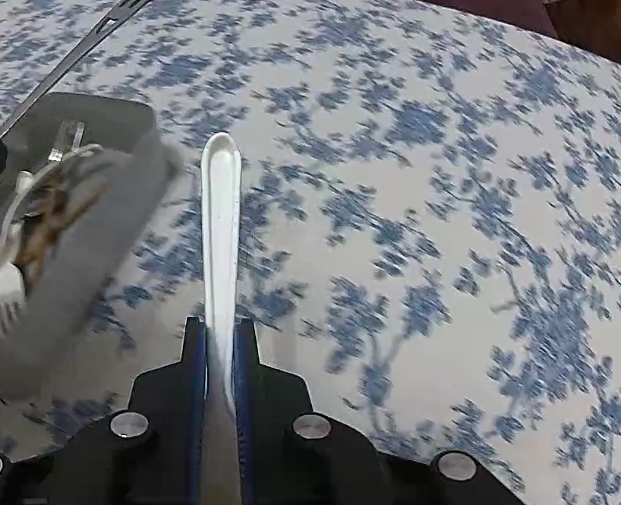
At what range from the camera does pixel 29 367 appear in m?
0.210

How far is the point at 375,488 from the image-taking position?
0.069 metres

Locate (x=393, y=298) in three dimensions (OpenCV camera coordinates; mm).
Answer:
(51, 28, 280)

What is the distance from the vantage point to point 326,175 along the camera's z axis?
340 millimetres

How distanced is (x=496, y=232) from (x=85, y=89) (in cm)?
38.8

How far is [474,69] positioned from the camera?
0.453 meters

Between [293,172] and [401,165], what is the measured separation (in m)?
0.084

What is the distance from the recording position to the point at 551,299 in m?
0.286

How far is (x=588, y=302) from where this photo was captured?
11.23 inches

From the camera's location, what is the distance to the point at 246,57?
0.438 m

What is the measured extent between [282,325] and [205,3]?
1.494 ft

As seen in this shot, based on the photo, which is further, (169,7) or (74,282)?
(169,7)

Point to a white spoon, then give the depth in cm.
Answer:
[220,224], 14.3 cm

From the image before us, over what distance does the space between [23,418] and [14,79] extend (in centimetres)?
38.7

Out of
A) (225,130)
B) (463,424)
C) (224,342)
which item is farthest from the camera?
(225,130)

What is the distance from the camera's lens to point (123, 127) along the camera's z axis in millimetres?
317

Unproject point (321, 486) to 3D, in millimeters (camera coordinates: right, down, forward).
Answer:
(3, 40, 73)

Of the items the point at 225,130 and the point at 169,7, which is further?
the point at 169,7
